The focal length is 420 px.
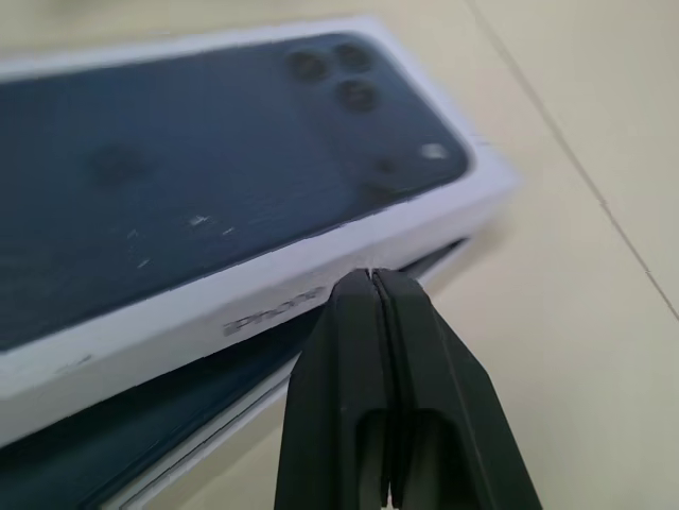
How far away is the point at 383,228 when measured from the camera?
116 millimetres

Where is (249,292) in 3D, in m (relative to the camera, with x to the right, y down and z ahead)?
(-0.019, 0.009, 0.096)

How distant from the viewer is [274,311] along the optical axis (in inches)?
4.22

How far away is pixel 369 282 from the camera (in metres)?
0.084

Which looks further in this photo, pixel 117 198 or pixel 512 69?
pixel 512 69

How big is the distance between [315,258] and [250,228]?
0.056 feet

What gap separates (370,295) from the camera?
78 millimetres

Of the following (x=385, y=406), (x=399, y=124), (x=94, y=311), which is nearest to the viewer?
(x=385, y=406)

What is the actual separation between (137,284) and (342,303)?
4.5cm

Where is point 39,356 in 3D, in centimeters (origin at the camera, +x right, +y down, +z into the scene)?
(-5.6, 2.0, 7.9)

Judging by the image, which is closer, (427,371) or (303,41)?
(427,371)

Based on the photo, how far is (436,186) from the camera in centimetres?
13.2

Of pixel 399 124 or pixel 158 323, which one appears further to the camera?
pixel 399 124

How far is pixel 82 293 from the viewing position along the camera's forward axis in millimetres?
85

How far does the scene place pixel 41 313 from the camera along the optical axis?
0.082 meters

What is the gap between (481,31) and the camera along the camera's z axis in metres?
0.235

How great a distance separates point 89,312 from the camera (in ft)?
0.275

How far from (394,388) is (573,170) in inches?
8.08

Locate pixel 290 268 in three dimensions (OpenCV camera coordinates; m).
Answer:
(-0.010, 0.003, 0.099)

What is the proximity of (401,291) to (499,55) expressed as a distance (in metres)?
0.210

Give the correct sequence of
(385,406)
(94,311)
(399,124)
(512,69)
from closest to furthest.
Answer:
1. (385,406)
2. (94,311)
3. (399,124)
4. (512,69)

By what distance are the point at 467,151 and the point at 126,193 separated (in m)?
0.102
